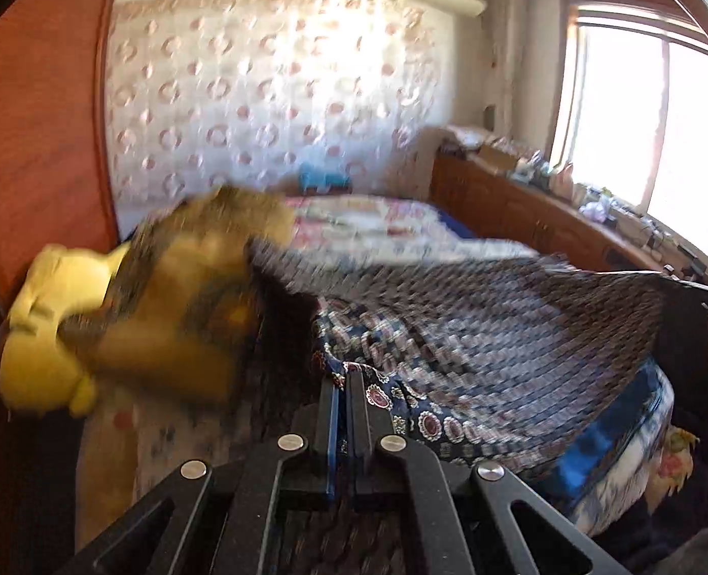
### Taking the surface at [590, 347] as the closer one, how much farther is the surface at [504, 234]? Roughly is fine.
61 inches.

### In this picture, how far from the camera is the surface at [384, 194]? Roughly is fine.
89 inches.

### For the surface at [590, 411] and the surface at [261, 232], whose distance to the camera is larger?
The surface at [261, 232].

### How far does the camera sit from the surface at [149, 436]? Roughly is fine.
8 inches.

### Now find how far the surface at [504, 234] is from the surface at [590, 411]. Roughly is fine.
71 inches.

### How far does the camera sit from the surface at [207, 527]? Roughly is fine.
2 inches.

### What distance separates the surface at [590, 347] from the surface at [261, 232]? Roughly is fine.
14 inches.

